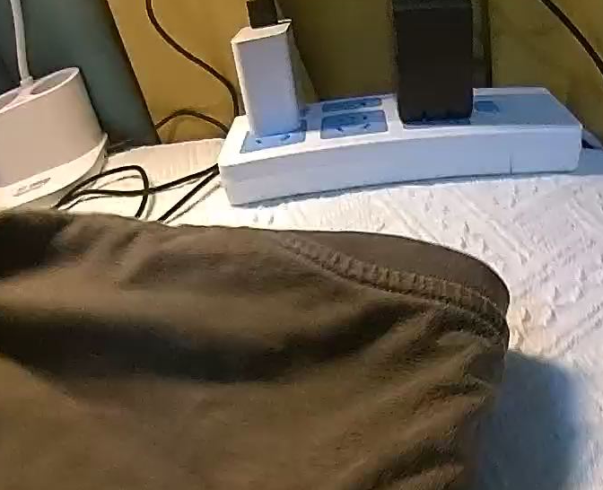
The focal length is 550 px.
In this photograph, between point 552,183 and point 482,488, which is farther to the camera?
point 552,183

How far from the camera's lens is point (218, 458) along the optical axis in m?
0.128

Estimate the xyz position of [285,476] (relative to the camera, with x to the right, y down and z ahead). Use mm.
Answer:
(-5, 52, 118)

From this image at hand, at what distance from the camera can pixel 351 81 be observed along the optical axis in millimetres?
327

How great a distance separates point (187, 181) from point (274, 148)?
0.075 m

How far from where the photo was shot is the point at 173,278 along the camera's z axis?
159 millimetres

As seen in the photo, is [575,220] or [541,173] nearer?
[575,220]

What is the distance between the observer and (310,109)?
319 mm

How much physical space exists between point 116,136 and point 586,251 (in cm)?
34.1

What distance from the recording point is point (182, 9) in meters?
0.317

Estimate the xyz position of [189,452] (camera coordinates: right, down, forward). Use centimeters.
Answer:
(-3.0, 5.1, 13.1)

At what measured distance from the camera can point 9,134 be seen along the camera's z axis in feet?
1.199

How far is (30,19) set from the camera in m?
0.349

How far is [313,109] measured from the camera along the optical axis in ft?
1.040

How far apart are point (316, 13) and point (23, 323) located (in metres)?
0.229

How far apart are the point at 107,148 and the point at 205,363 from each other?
30.6cm

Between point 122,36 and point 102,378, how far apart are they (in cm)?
28.6

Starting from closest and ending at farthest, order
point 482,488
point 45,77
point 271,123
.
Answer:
1. point 482,488
2. point 271,123
3. point 45,77

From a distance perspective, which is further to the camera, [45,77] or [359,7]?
[45,77]

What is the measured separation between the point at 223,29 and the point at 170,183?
0.098 m

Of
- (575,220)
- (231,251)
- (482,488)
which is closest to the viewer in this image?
(482,488)

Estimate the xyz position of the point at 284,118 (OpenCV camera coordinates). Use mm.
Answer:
(-11, -68, 290)

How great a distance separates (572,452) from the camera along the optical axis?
0.134 meters
